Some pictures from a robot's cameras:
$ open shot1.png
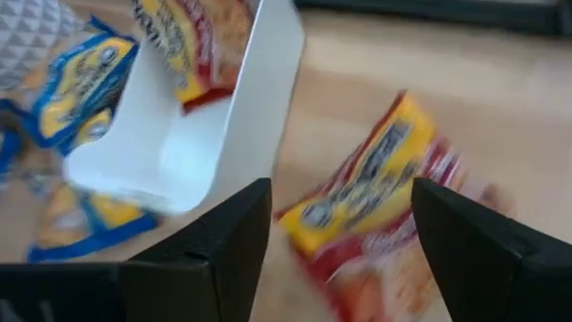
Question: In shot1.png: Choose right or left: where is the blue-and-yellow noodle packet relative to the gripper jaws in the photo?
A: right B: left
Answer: B

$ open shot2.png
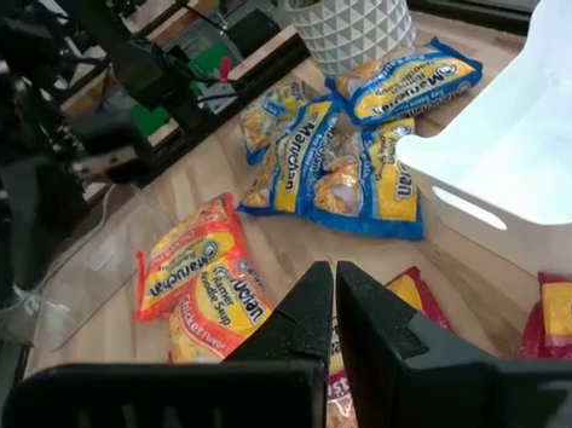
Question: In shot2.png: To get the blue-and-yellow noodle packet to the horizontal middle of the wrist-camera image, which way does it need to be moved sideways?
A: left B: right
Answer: A

